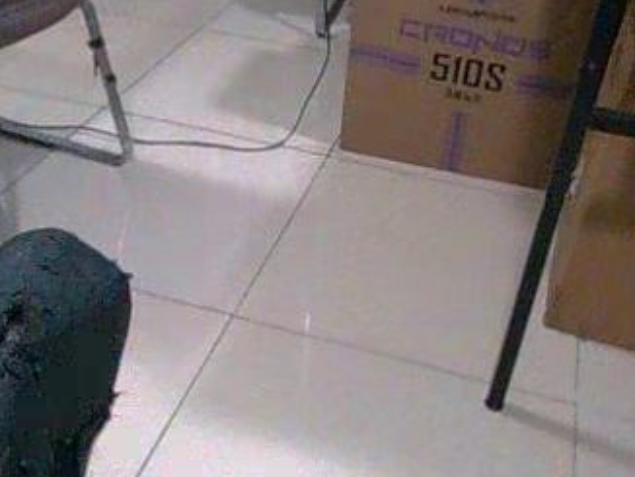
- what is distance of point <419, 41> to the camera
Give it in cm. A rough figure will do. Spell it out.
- one hundred fifty-three centimetres
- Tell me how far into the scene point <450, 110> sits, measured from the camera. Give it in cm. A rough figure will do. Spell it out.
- one hundred sixty centimetres
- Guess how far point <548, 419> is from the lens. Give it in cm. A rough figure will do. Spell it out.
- one hundred sixteen centimetres
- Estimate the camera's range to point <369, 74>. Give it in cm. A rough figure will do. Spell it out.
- one hundred sixty-two centimetres
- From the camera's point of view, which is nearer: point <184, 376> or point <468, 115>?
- point <184, 376>
